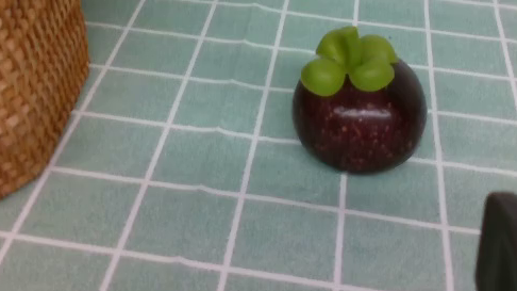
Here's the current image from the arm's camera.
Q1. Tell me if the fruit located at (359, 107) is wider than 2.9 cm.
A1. Yes

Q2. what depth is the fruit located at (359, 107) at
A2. The camera is 293 mm from the fruit located at (359, 107).

